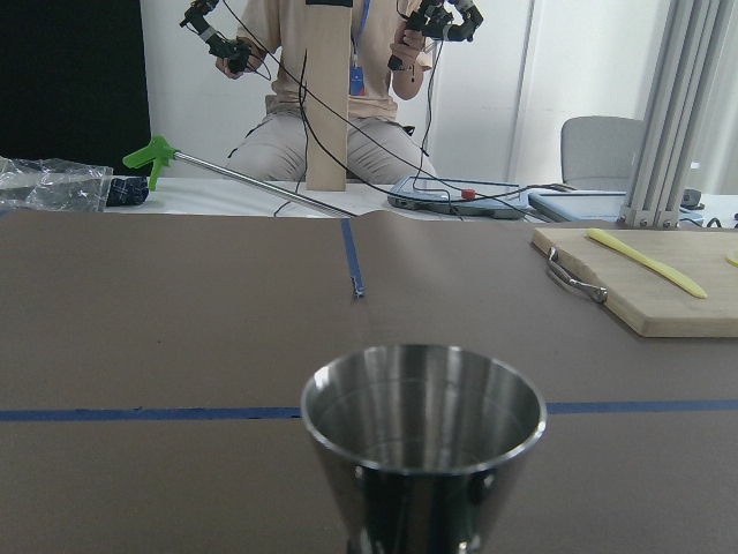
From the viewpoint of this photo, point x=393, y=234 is 62.3 cm away.
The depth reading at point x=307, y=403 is 20.0 cm.
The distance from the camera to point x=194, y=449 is 27.0 cm.
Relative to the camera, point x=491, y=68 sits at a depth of 248.1 cm.
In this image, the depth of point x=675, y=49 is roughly 61.3 cm.
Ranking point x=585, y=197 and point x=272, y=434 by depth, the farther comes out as point x=585, y=197.
